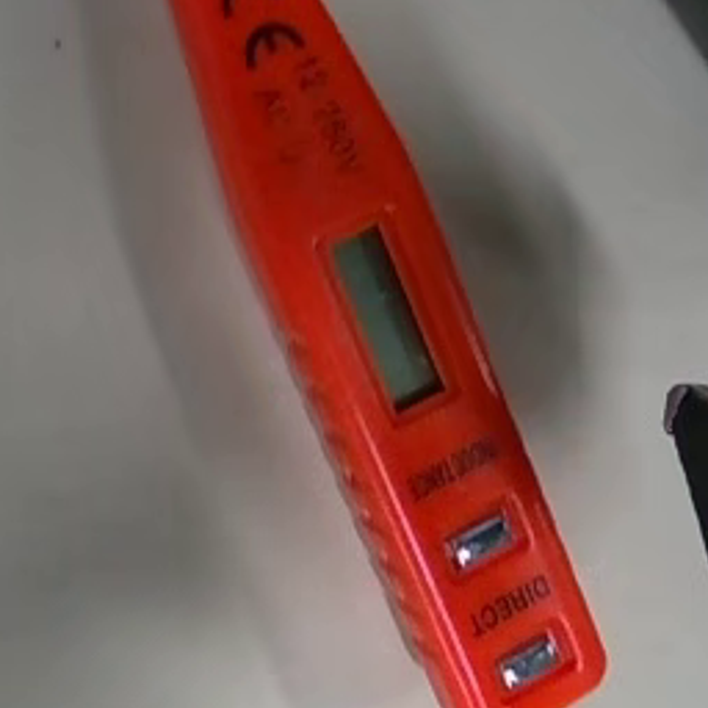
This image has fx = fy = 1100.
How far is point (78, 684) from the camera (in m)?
0.11
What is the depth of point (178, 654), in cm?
11.4
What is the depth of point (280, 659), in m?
0.12
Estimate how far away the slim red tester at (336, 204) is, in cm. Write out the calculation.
True size ≈ 1.6 cm
Edges: (243, 243), (412, 174)
Size in the image = sqrt((412 - 243)^2 + (243 - 174)^2) = 183 px
Depth = focal length * true size / size in the image = 1100 * 1.6 / 183 = 9.6 cm
